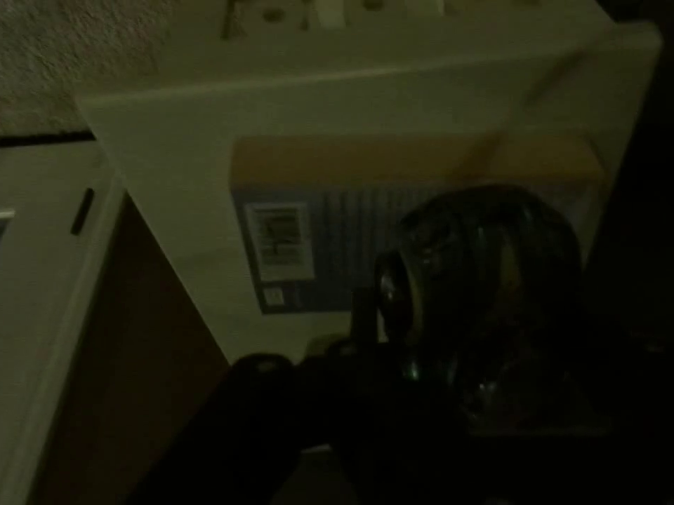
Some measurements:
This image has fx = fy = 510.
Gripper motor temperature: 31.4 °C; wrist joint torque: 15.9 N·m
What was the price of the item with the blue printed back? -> The photo doesn't show what it cost, so I can't tell.
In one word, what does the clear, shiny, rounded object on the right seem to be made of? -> Plastic
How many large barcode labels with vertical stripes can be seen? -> One
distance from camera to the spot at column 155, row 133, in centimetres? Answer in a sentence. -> The image puts the spot at column 155, row 133 at a depth of 25.8 cm.
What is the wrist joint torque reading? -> 15.9 N·m
